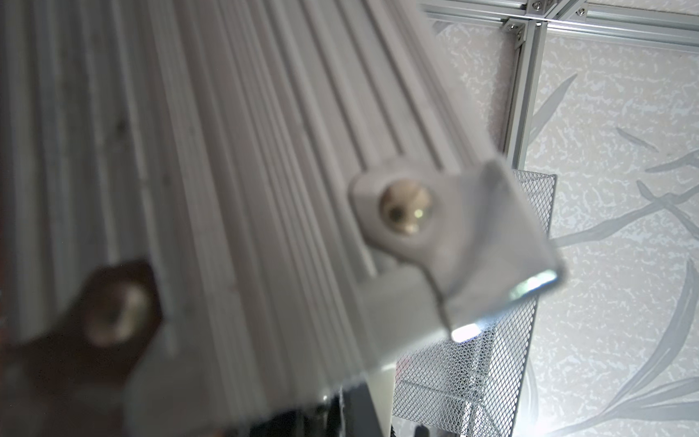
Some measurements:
**Question:** Tell me how far into the scene point [552, 307] sits, measured from the camera. A rough figure will do. Answer in a sentence.
**Answer:** Its depth is about 486mm.

**Question:** How far away from the viewer does point [654, 424] sit? A rough figure will do. Answer in a sentence.
**Answer:** I'd estimate 481mm.

**Question:** Please tell me the depth of point [629, 49] as seen from the camera. A rough figure will do. Tell me briefly.
**Answer:** 466mm from the camera.

**Question:** Checking: how far is point [581, 122] from my camera right now? A rough figure will do. Answer in a sentence.
**Answer:** Its depth is about 475mm.

**Question:** Could you work out the distance between point [629, 49] and point [476, 425]? A rough figure will do. Tell me briefly.
**Answer:** Straight line: 618mm.

